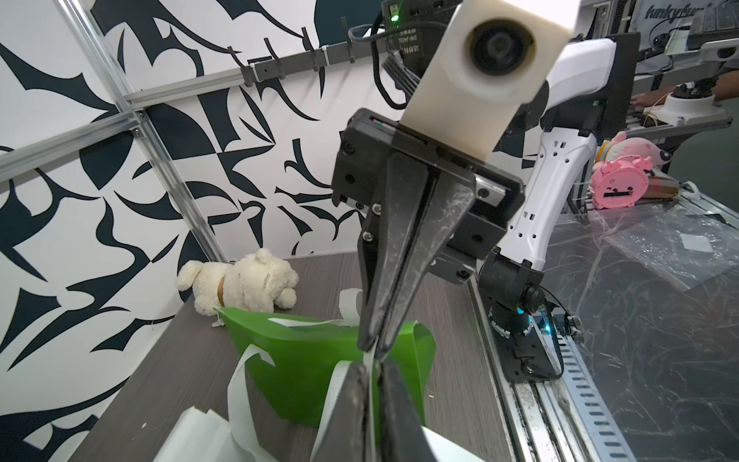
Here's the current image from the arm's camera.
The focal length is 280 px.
**Question:** Need depth of the surface at <217, 327> from the camera. Measure in centimeters. A rough figure will do.
**Answer:** 65 cm

**Question:** From this vantage point, how far off is the surface at <137, 329> (centimeters)? A rough figure will do.
**Answer:** 66 cm

**Question:** how far away is the surface at <56, 13> from the camera in this shot
Measure in centimeters. A rough figure will do.
**Answer:** 53 cm

**Question:** What is the distance between the camera and the surface at <123, 409> (centimeters)? A rough figure will do.
**Answer:** 54 cm

**Question:** How far is the surface at <662, 233> from where the picture was taken (centimeters)? A rough figure will do.
**Answer:** 61 cm

**Question:** Which of the surface at <625, 254> and the surface at <582, 84> is the camera farther from?
**Answer:** The surface at <625, 254>

